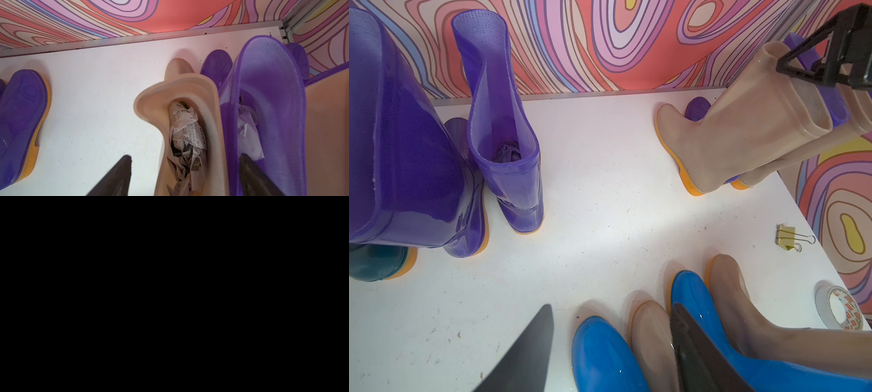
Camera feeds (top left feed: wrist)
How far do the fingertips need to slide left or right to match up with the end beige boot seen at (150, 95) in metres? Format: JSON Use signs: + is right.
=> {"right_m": -0.029}
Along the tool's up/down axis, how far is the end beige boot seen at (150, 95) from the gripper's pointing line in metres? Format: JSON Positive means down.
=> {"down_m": -0.022}
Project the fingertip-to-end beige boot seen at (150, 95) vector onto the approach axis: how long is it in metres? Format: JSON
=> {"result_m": 0.038}
